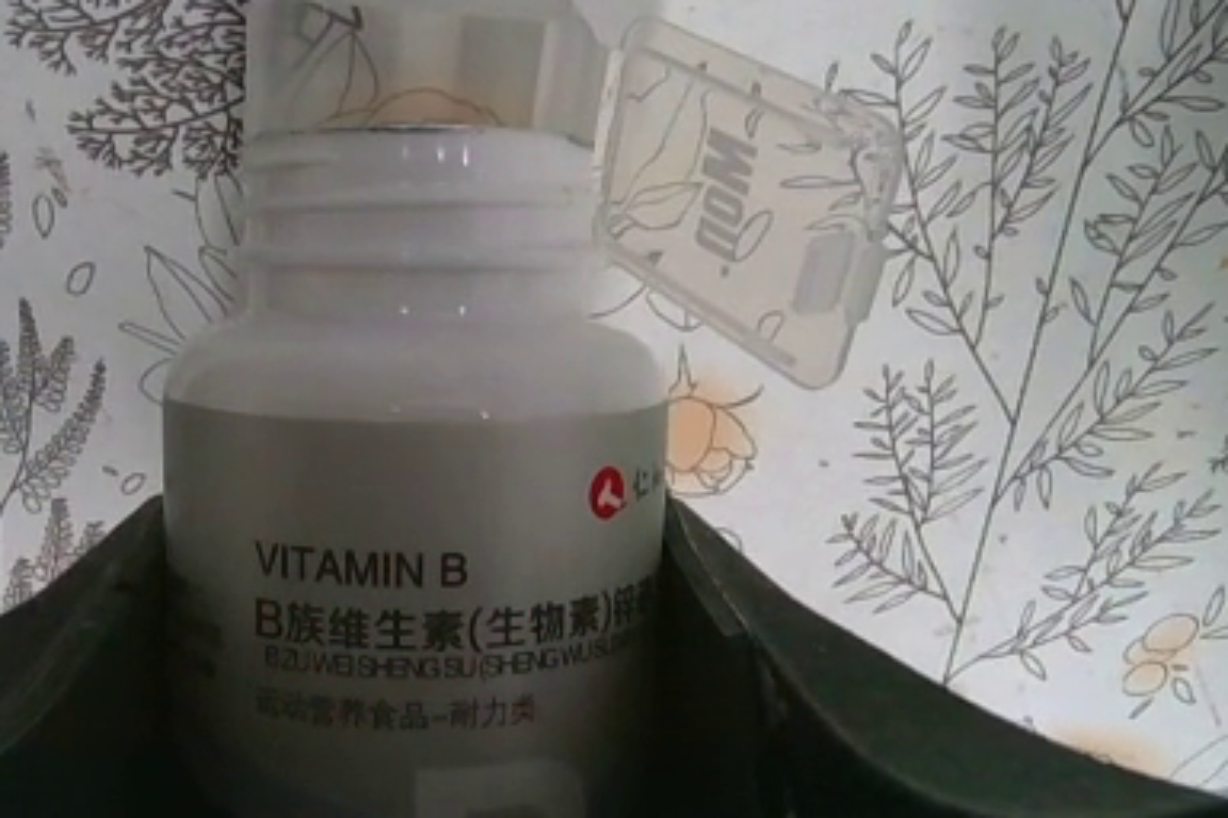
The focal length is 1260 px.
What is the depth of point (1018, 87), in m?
0.166
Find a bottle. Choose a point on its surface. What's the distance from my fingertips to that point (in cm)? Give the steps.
Where the fingertips would meet: pixel (421, 521), depth: about 14.9 cm
Bottle: pixel (414, 480), depth: about 10.3 cm
Ahead = object depth - fingertip depth = 10.3 - 14.9 = -4.6 cm
Right of the fingertips: about 0.0 cm
Down from the fingertips: about -0.9 cm
Total distance = sqrt(ahead^2 + right^2 + down^2) = sqrt((-4.6)^2 + 0.0^2 + (-0.9)^2) = 4.7 cm
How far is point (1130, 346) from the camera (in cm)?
18.7
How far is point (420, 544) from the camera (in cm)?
10.4
